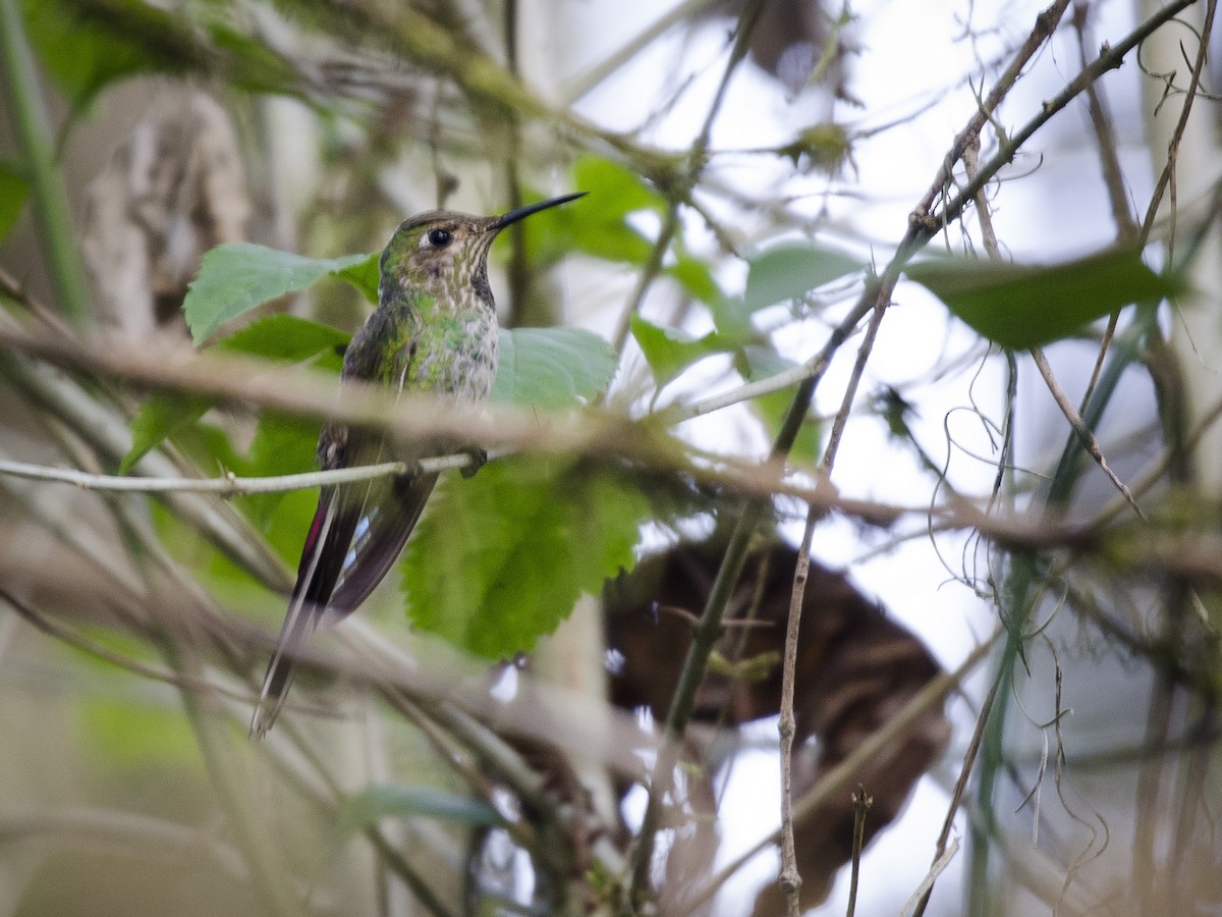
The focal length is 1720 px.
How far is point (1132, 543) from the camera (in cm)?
25.7
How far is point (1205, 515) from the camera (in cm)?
27.3
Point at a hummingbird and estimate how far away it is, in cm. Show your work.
Pixel: (393, 357)
Opposite edges: (262, 735), (475, 218)
Size in the image = sqrt((475 - 262)^2 + (735 - 218)^2) = 559 px
True size ≈ 11.2 cm
Depth = focal length * true size / size in the image = 1720 * 11.2 / 559 = 34.5 cm
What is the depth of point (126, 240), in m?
0.443
